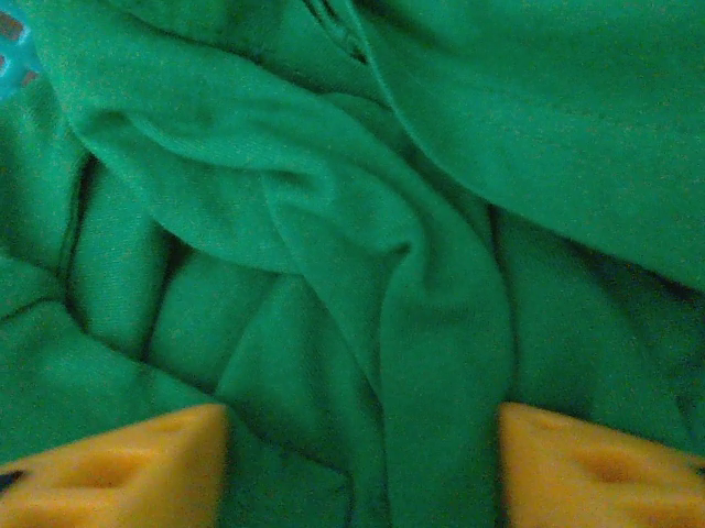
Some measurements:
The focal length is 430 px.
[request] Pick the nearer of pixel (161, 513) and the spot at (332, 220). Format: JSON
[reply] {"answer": "pixel (161, 513)"}
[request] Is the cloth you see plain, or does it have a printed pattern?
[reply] The cloth looks plain, with no printed pattern in view.
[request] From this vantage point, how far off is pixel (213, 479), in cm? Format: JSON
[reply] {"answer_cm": 8.4}
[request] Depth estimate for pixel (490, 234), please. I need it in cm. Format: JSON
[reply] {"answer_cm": 8.7}
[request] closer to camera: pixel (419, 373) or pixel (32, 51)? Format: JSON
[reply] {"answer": "pixel (419, 373)"}
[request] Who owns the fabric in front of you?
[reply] I can't tell who owns it from the photo.
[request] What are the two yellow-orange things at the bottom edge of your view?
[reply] They look like the fingers of my gripper.
